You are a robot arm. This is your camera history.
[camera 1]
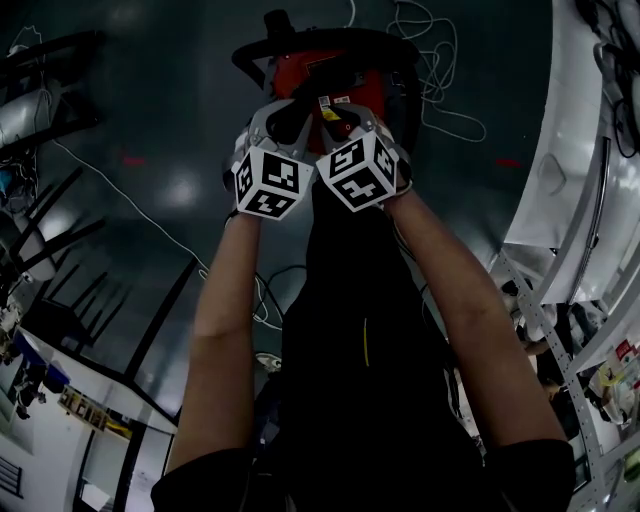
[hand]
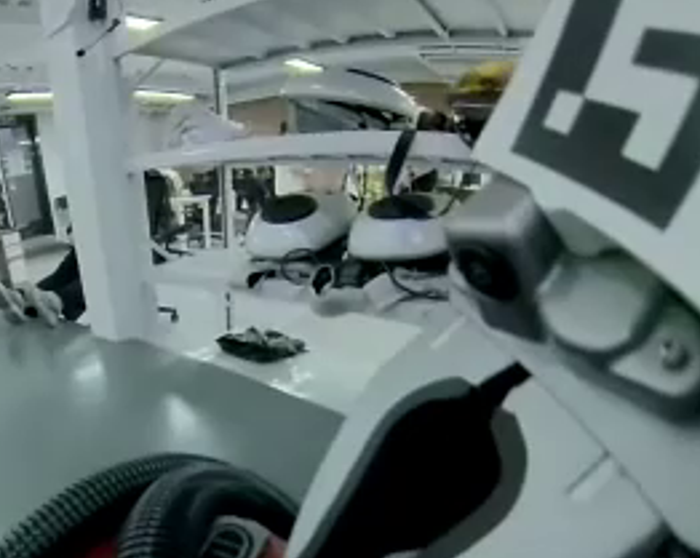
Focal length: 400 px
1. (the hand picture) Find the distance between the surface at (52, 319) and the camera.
178.9 cm
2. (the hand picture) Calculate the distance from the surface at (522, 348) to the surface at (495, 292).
1.8 cm
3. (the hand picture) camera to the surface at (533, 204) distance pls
12.2 cm
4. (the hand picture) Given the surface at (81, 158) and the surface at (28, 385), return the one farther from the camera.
The surface at (81, 158)
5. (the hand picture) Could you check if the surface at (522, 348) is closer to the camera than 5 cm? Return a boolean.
False
